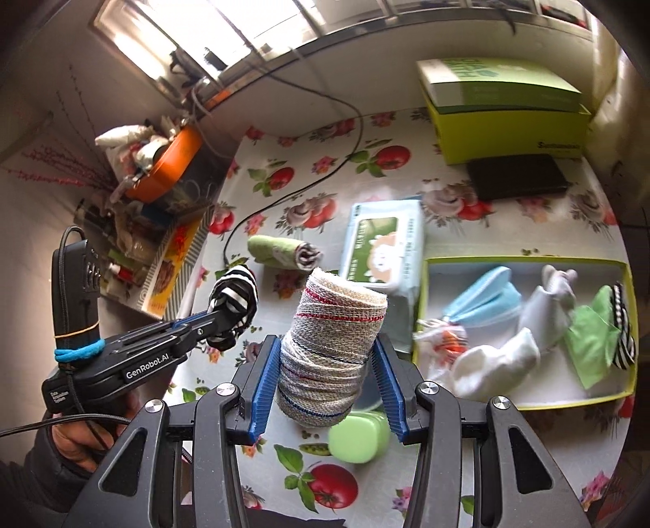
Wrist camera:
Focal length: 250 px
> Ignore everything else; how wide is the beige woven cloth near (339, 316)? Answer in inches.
It's about 1.6 inches across.
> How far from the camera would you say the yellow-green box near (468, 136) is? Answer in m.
I'd say 0.272 meters.
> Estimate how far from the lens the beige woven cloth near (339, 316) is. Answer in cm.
Its depth is about 10.1 centimeters.
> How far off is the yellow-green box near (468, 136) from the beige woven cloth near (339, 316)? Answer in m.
Best guess: 0.339 meters.
